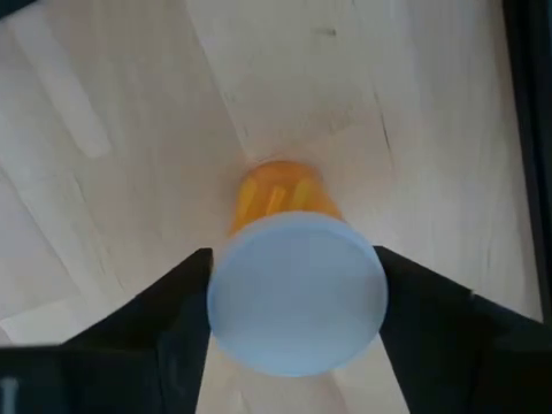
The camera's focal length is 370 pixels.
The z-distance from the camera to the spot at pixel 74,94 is 5 inches.
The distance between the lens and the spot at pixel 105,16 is 5 inches.
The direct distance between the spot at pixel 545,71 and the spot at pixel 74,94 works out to 6 inches.
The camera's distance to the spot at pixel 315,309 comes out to 4 inches.
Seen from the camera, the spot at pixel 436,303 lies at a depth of 3 inches.
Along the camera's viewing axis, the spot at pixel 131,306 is 3 inches out.
